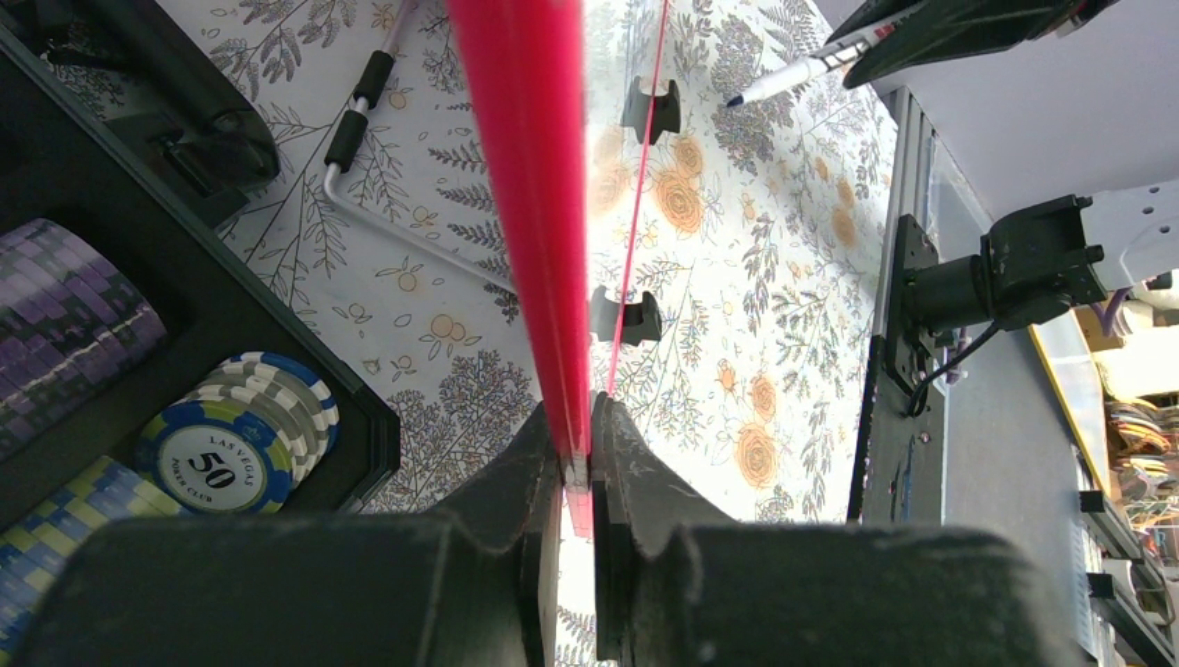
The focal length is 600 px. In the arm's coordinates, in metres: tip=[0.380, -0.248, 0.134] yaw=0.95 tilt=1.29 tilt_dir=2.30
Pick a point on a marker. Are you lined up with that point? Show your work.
Marker: at (848, 47)
Spot straight below the gripper: (405, 465)
Offset right in the picture: about 0.107 m
Offset up in the picture: about 0.160 m
Picture right, in the arm's axes = (cos(yaw), sin(yaw)) = (cos(0.95), sin(0.95)) = (0.582, 0.813)
Picture up, in the arm's axes = (-sin(yaw), cos(yaw)) = (-0.813, 0.582)
Move = offset right * picture right + offset up * picture up = 0.107 * (0.582, 0.813) + 0.160 * (-0.813, 0.582) = (-0.068, 0.180) m
Goal = tip + move = (0.380, -0.248) + (-0.068, 0.180) = (0.312, -0.068) m
Distance to move = sqrt((-0.068)^2 + 0.180^2) = 0.192 m
Lined up (within 0.02 m)? 0.192 >= 0.02, so no
